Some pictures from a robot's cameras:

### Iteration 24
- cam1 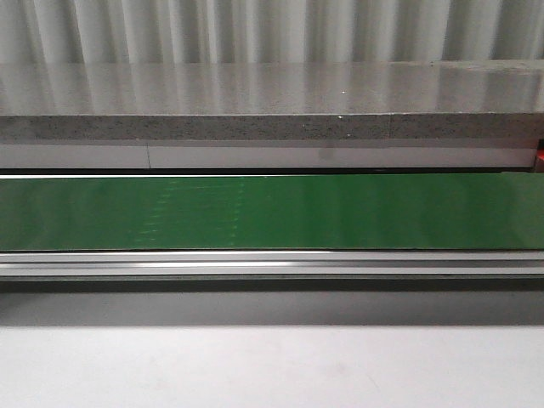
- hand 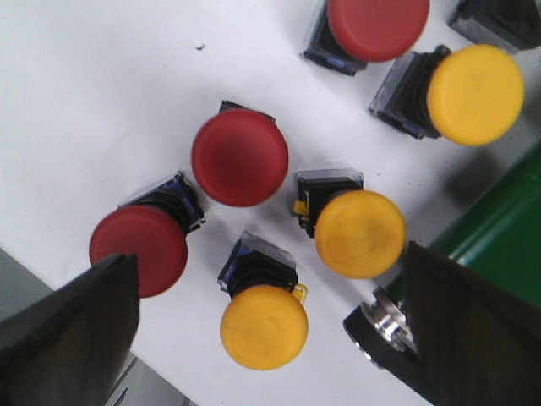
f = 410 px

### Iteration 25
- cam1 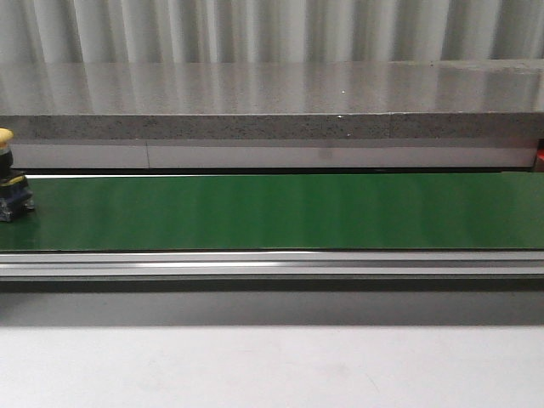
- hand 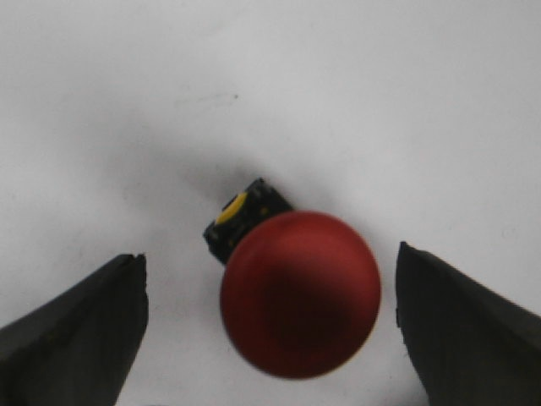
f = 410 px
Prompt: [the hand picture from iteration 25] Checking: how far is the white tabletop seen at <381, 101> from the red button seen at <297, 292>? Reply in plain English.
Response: About 108mm apart.

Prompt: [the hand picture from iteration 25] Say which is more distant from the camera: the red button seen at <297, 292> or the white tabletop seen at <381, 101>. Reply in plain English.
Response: The white tabletop is more distant.

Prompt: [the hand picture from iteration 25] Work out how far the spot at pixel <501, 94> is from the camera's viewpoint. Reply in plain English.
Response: Estimated at 185mm.

